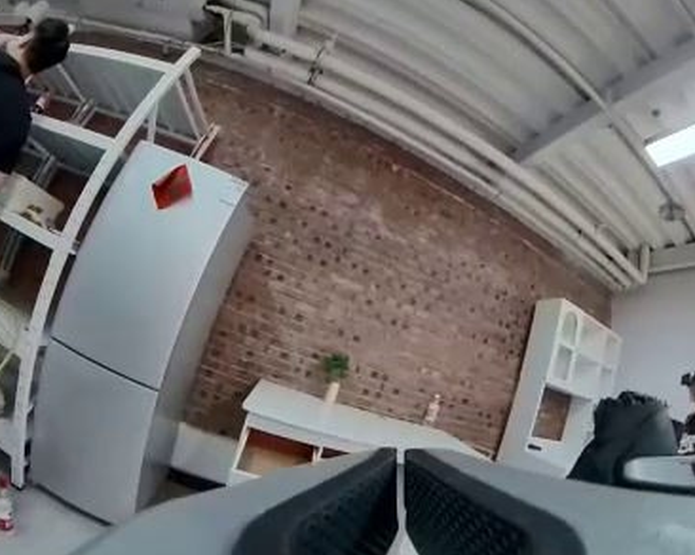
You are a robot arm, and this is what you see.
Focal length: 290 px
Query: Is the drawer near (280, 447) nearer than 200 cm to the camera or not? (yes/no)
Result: Yes.
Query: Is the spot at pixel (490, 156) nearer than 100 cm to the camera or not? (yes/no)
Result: No.
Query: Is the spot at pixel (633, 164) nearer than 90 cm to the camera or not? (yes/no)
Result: No.
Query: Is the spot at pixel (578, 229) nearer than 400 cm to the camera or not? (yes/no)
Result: Yes.
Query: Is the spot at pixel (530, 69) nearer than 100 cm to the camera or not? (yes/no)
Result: No.
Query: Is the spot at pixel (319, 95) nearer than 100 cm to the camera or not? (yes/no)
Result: No.
